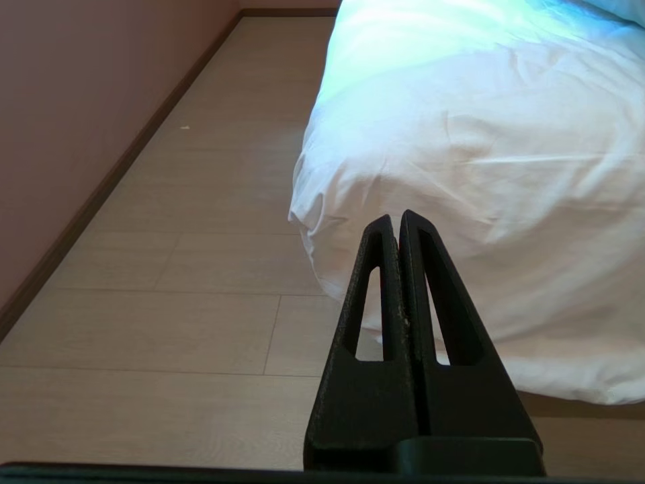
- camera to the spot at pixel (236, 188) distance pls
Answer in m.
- It's 1.297 m away.
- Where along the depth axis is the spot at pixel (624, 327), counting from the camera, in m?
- Approximately 0.446 m.
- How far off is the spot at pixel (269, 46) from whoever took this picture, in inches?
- About 83.6 in from the camera.
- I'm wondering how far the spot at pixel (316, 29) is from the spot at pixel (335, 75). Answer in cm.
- It comes to 198.8 cm.
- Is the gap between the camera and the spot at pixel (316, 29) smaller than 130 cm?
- No.
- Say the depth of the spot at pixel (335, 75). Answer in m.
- It's about 0.509 m away.
